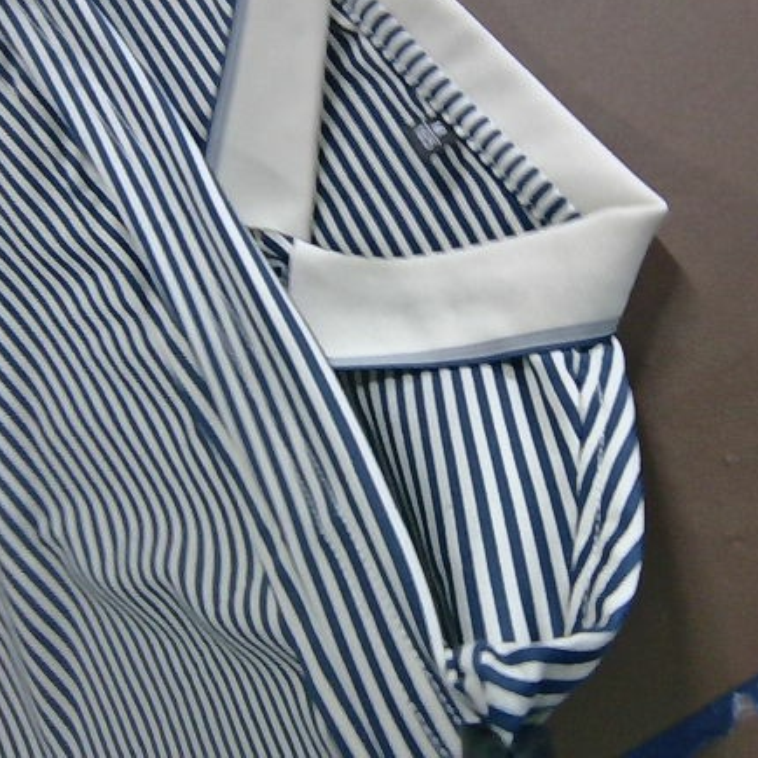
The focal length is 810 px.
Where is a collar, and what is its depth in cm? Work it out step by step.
Location: (552, 285)
Opposite edges: (290, 294), (516, 61)
Size in pixels = √((516 - 290)² + (294 - 61)²) = 325 px
Actual size ≈ 9.4 cm
Distance = focal length × actual size / size in pixels = 810 × 9.4 / 325 = 23.4 cm
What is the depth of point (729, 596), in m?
0.228
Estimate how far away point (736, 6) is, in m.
0.239
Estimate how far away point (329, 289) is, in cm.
23.9
